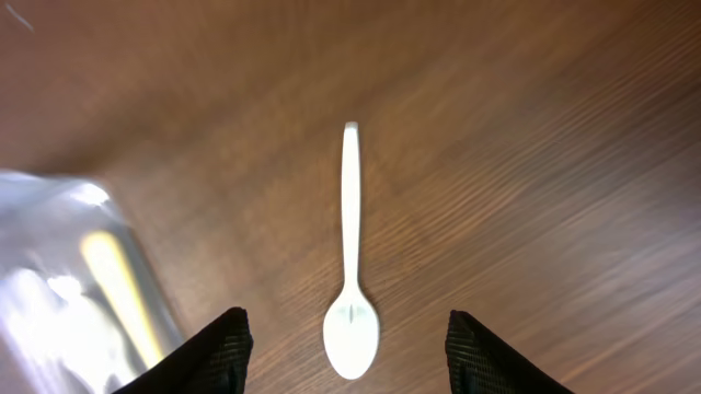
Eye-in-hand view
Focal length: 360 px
- how far is the white plastic spoon away from the gripper tips
Answer in a sentence.
- Distance is 0.150 meters.
